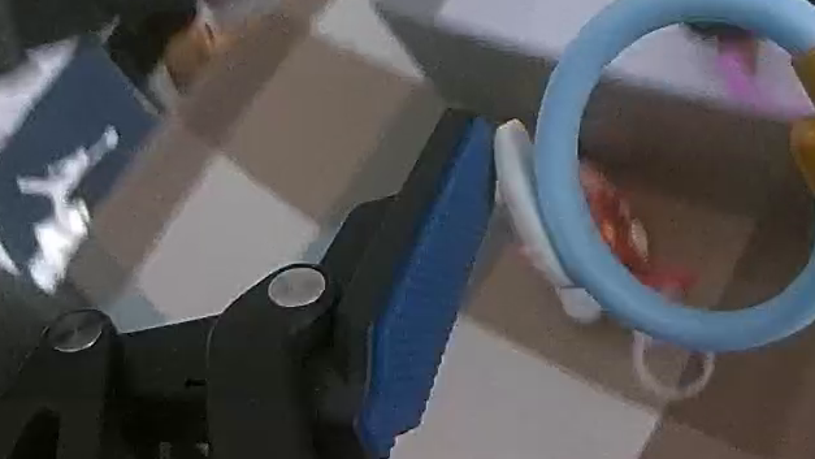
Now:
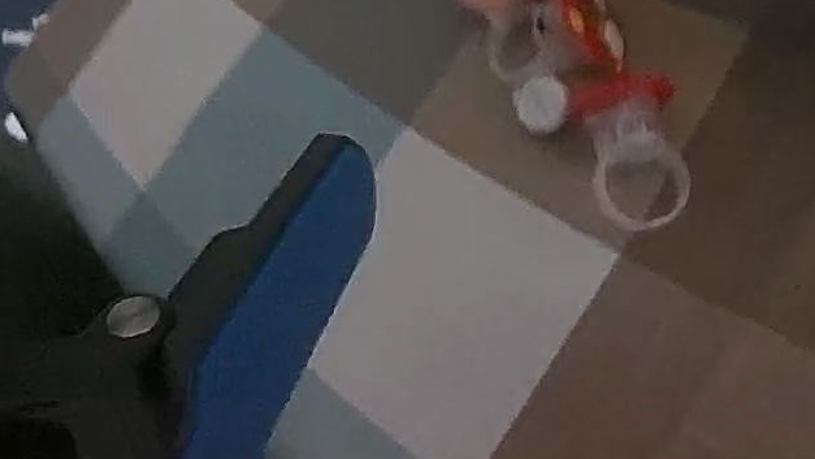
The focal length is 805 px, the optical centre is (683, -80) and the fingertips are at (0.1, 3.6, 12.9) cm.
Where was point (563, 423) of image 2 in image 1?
out of view
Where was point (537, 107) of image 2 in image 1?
[578, 300]
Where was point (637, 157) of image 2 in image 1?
[668, 334]
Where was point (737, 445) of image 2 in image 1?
out of view
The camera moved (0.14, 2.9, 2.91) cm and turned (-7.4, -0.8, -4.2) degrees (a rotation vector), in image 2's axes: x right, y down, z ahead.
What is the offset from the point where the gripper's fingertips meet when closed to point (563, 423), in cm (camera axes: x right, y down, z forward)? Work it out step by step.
In image 1: out of view, so can't triangulate
Estimated depth ≈ 13.3 cm
Right of the camera ≈ -2.3 cm
Down from the camera ≈ 9.8 cm
Offset = (right, down, depth) - fingertips = (-2.3, 9.8, 13.3) - (0.1, 3.6, 12.9) = (-2.4, 6.2, 0.4) cm
Between the fingers? no
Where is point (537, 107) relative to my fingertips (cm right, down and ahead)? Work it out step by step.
In image 1: (578, 300)
Lens distortion: too large to triangulate
Estimated depth ≈ 16.8 cm
Right of the camera = (x - centre x) × depth / focal length = (537 - 683) × 16.8 / 805 = -3.0 cm
Down from the camera = (y - centre y) × depth / focal length = (107 - (-80)) × 16.8 / 805 = 3.9 cm
Offset = (right, down, depth) - fingertips = (-3.0, 3.9, 16.8) - (0.1, 3.6, 12.9) = (-3.1, 0.3, 3.9) cm
Between the fingers? no
